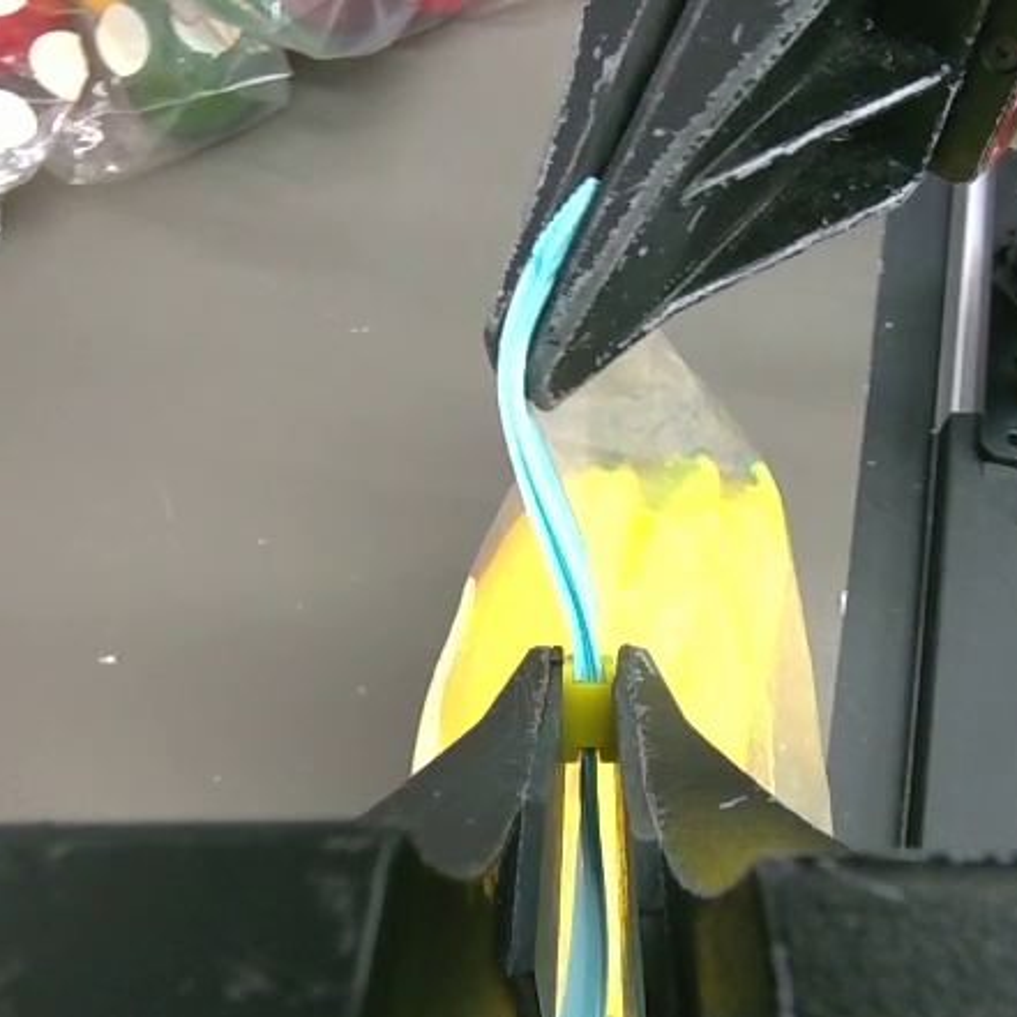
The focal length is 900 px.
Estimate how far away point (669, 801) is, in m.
0.084
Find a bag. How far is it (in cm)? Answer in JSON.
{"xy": [181, 79], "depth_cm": 41.0}
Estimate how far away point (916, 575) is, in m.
0.402
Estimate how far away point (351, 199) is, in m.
0.444
